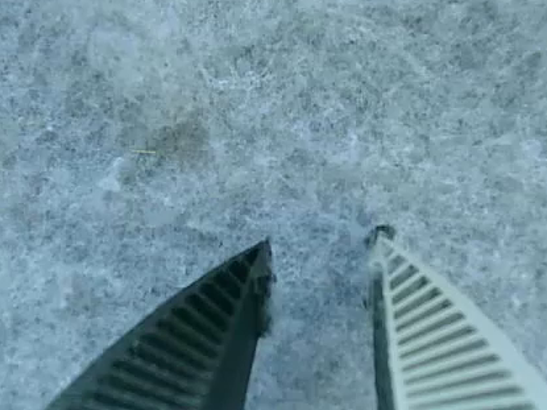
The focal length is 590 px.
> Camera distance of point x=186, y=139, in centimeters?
Looks like 13.9 cm.
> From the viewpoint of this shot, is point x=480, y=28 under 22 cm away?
yes
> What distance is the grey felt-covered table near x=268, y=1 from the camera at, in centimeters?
Looks like 13.6 cm.
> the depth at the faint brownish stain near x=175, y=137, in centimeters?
It's 14.0 cm away.
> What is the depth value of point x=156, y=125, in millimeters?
About 141 mm.
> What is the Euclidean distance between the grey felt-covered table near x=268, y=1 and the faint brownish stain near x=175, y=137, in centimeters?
Close to 3.8 cm.
